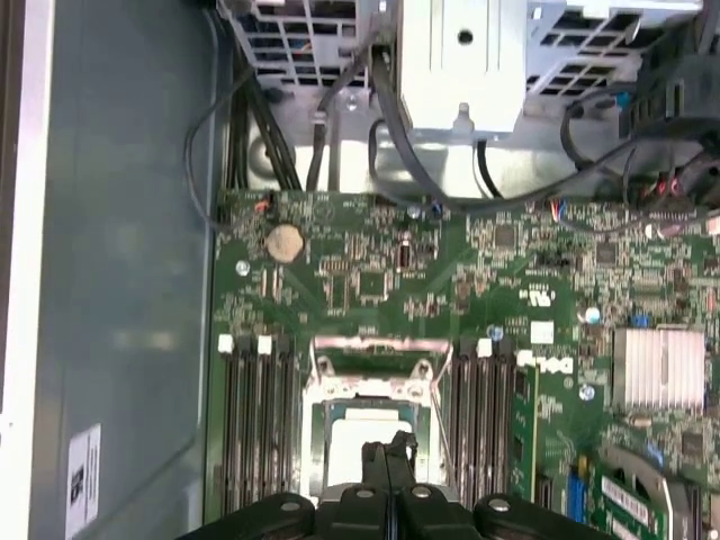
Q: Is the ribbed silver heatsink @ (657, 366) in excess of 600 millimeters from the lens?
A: nope
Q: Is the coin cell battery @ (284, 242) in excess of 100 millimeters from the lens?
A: yep
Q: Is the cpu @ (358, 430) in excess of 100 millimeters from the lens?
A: yep
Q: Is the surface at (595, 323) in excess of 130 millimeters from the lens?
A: yep
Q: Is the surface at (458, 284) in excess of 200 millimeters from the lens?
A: yep
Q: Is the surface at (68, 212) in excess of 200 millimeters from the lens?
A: nope
